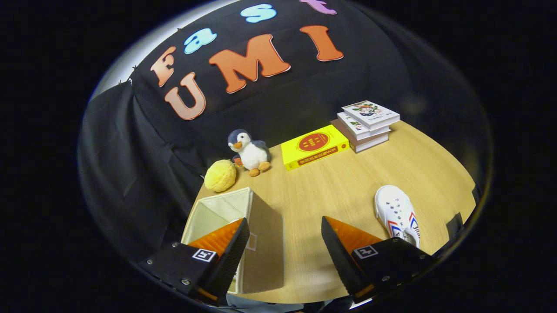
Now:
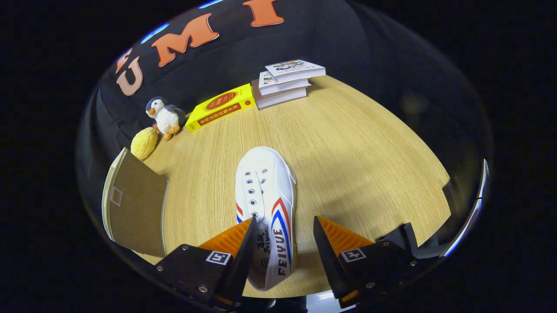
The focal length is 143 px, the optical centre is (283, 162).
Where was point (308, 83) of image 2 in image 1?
[389, 129]
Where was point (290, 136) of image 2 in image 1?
[394, 177]
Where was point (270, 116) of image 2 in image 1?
[370, 159]
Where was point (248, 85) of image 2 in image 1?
[332, 127]
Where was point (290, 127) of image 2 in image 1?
[390, 169]
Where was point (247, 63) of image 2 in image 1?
[321, 102]
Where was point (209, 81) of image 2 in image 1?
[285, 118]
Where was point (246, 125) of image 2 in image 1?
[353, 167]
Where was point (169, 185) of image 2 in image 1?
[287, 221]
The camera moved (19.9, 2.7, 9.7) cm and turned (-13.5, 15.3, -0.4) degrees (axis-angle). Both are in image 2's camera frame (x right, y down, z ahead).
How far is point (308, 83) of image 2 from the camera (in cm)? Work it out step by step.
Same point in image 1: (389, 129)
Lens distortion: too large to triangulate
Estimated depth ≈ 35.4 cm
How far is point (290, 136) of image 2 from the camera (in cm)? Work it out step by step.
Same point in image 1: (394, 177)
Lens distortion: too large to triangulate
Estimated depth ≈ 28.3 cm
